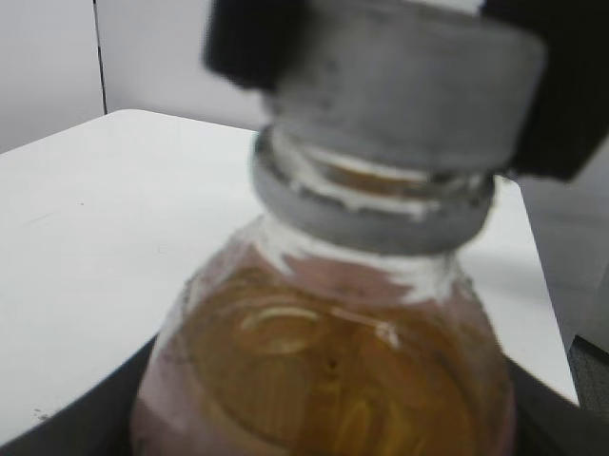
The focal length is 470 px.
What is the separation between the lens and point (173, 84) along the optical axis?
2.294ft

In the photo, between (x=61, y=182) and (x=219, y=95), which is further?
(x=219, y=95)

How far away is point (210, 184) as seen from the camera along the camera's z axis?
1.685 feet

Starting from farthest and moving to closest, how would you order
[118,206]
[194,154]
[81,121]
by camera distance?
[81,121] > [194,154] > [118,206]

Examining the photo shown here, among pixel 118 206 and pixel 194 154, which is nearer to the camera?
pixel 118 206

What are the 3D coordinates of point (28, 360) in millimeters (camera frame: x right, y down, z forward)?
(-163, 88, 279)

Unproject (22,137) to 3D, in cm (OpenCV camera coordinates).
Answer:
(-39.9, -10.7, 66.9)

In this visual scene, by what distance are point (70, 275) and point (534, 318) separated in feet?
1.155

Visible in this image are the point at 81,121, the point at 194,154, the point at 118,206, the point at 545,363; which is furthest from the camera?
the point at 81,121

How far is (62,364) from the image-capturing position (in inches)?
10.98

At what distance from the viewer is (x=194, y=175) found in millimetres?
532

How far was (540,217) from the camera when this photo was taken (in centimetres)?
62.5

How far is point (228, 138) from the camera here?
652 millimetres

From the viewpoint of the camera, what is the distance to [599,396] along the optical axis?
1074mm

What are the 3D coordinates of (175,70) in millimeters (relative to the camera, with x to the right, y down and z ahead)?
(-189, -208, 689)

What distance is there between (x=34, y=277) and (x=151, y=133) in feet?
1.083

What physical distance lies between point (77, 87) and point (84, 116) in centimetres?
4.5

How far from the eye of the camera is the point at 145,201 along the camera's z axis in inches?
18.32

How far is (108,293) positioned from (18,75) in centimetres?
45.3

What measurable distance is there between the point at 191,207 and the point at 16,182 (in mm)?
179

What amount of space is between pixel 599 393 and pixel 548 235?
690 millimetres

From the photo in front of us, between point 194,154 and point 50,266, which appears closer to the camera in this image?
point 50,266

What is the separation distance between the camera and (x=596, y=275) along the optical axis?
63.7 cm
